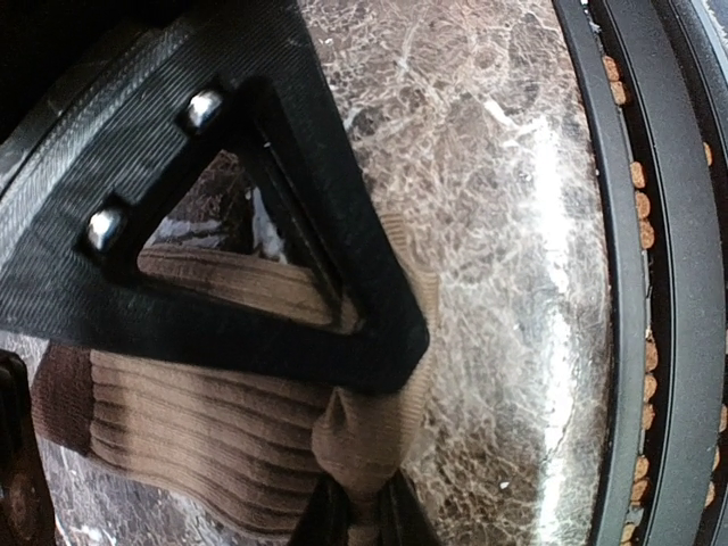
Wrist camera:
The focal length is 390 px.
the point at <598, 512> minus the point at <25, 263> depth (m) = 0.044
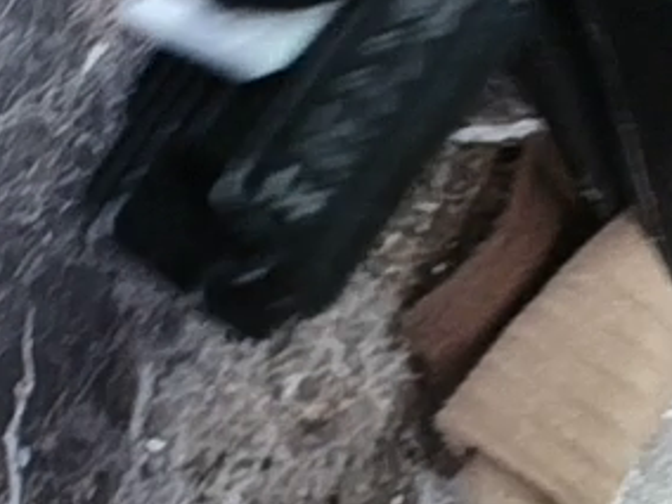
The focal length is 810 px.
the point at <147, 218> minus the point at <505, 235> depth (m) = -0.096
